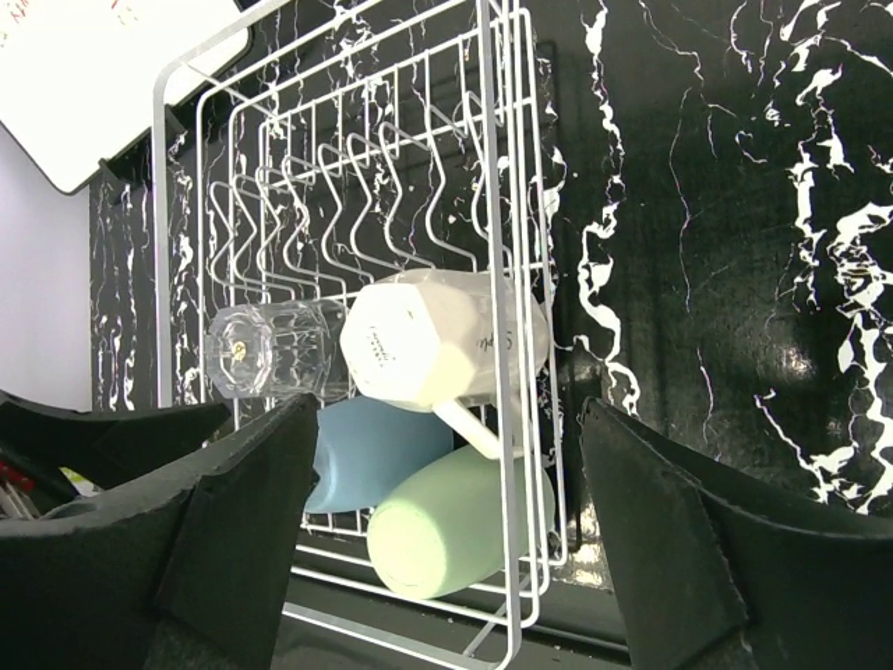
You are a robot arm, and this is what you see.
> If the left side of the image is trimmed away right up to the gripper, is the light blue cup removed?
yes
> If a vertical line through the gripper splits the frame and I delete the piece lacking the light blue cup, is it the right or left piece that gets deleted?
right
